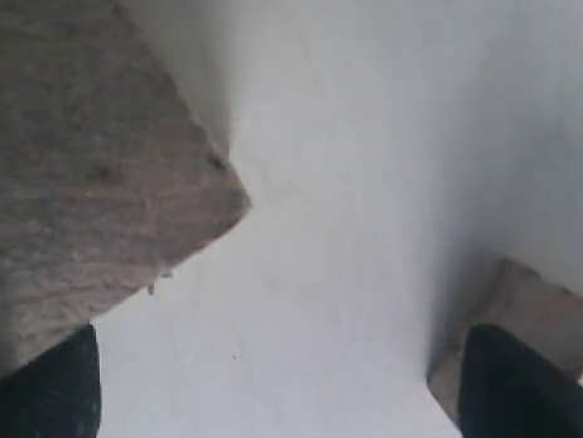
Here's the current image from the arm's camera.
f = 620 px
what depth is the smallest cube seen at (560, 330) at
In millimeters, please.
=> It's 129 millimeters away.
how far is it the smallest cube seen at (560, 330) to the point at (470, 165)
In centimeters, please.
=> About 4.1 centimeters.
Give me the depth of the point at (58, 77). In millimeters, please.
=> 80 millimeters, roughly.
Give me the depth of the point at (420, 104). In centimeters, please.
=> 14.1 centimeters, roughly.
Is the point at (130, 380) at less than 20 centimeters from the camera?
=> yes
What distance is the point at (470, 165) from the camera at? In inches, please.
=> About 5.8 inches from the camera.
